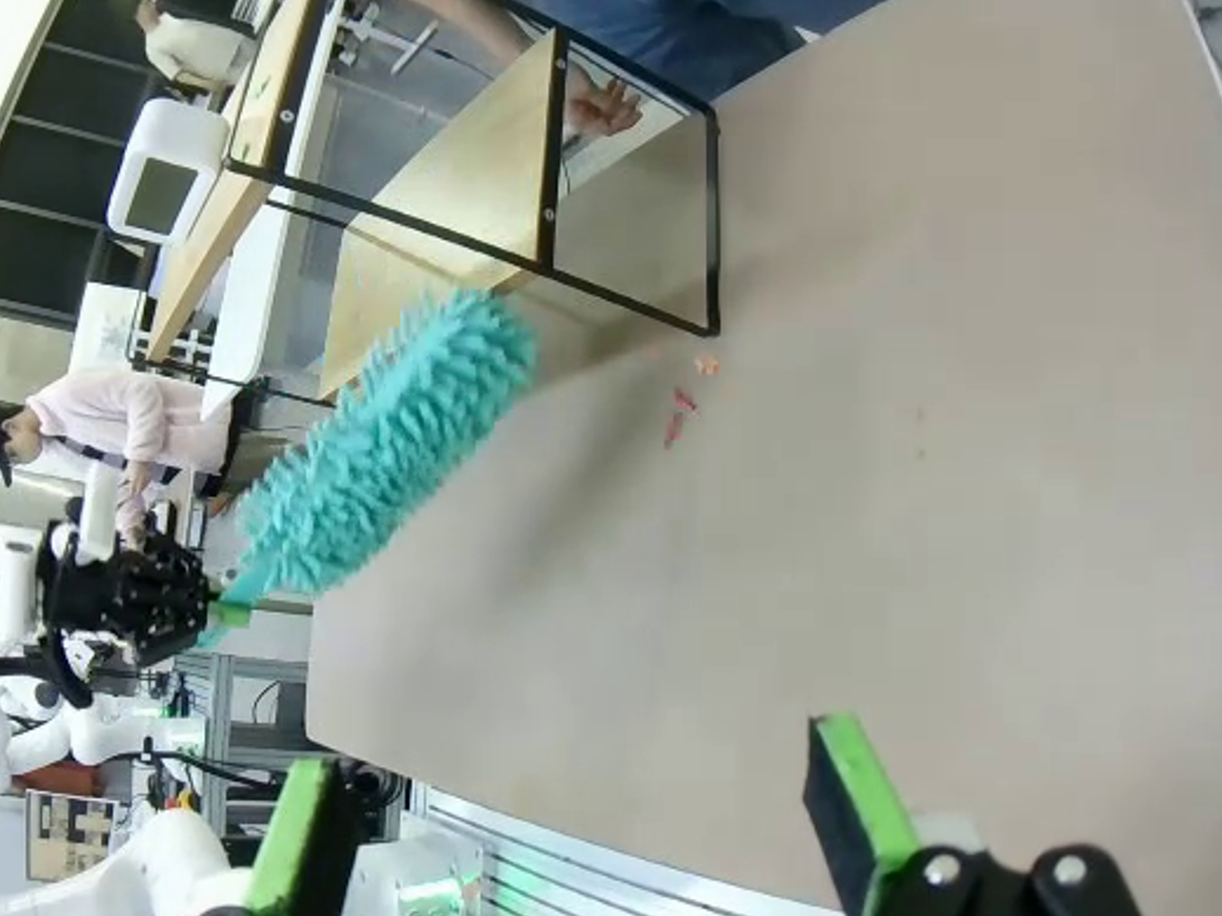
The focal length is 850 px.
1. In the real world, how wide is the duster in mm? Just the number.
96
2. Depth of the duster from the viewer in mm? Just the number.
584
